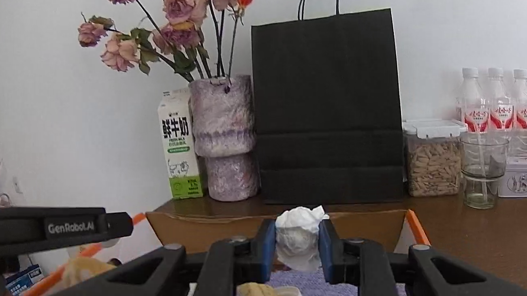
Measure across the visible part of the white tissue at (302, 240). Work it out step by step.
Actual size ~ 2.9 cm
Edges: (302, 206), (302, 271)
Size in the image = 271 - 206 = 65 px
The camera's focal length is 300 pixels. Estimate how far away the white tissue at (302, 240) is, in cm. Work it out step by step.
Depth = focal length * actual size / size in the image = 300 * 2.9 / 65 = 13.4 cm
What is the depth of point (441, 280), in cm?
6.6
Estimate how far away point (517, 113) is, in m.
0.48
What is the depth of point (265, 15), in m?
0.59
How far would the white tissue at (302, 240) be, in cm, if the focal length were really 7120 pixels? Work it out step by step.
Depth = focal length * actual size / size in the image = 7120 * 2.9 / 65 = 317.7 cm
